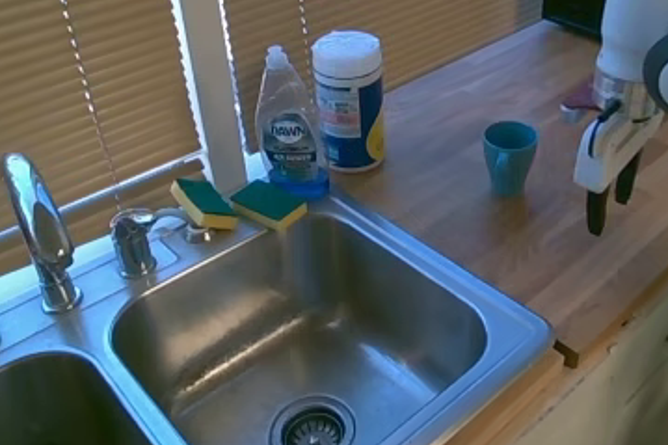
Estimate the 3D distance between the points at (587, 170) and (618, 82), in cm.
10.7
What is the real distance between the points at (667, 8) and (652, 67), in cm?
9.3
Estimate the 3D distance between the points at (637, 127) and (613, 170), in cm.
7.3
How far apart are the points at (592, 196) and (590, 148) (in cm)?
10.5
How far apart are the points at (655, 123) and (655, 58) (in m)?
0.249
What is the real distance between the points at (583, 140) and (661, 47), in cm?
15.8
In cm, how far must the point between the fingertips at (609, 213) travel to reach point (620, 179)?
5.0
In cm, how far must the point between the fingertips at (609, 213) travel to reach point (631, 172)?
6.2
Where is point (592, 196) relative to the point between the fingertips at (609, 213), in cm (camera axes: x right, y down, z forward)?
-3.9, -2.9, -6.7
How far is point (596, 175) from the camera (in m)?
0.863
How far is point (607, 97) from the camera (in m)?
0.878
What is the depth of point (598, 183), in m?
0.866
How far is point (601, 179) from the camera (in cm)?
86.7
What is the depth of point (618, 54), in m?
0.850
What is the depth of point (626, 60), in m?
0.847
